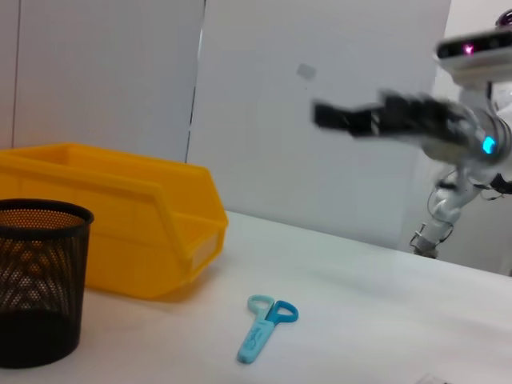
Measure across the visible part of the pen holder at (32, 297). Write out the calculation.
Actual span: about 12.8 cm
Opposite edges: (46, 200), (46, 364)
Span in pixels = 364 - 200 = 164 px
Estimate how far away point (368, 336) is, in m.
0.484
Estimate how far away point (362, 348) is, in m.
0.457
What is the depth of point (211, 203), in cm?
57.5
